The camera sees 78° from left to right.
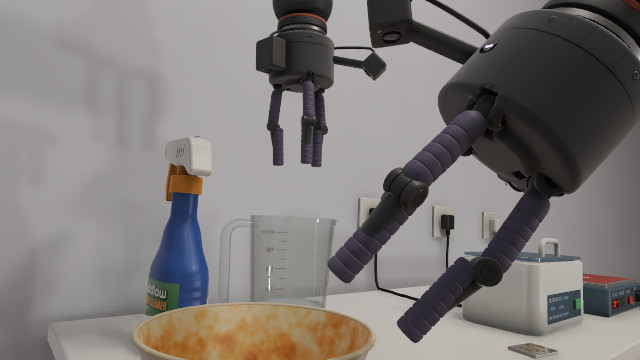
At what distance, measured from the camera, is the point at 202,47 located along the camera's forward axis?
67.1 centimetres

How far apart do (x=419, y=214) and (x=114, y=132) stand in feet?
2.41

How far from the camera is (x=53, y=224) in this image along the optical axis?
0.52m

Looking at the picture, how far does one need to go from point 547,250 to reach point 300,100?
4.085ft

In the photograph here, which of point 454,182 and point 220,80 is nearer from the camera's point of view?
point 220,80

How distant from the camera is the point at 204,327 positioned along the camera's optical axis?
314mm

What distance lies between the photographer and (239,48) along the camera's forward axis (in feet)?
2.35

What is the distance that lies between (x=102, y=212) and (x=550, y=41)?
1.884 ft

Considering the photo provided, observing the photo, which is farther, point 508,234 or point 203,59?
point 203,59

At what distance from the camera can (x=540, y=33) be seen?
0.579 feet

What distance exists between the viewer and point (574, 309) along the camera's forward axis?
0.60 meters

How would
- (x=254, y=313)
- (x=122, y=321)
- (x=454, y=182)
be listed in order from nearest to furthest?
(x=254, y=313), (x=122, y=321), (x=454, y=182)

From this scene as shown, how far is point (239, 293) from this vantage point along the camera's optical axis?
69.0cm

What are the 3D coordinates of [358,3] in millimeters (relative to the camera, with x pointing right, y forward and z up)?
(90, 923, 411)

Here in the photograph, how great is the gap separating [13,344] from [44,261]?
10.3 centimetres

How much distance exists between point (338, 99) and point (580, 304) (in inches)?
22.67

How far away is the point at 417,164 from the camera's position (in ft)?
0.56

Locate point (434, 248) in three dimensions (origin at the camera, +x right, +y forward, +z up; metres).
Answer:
(0.307, 1.060, -0.183)

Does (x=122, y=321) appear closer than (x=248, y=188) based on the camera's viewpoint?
Yes

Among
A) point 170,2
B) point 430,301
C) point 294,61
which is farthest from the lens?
point 170,2

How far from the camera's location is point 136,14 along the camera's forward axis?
606mm

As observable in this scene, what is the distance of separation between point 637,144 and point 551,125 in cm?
299.3

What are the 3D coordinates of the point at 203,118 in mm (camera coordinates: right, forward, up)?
(-196, 665, 103)
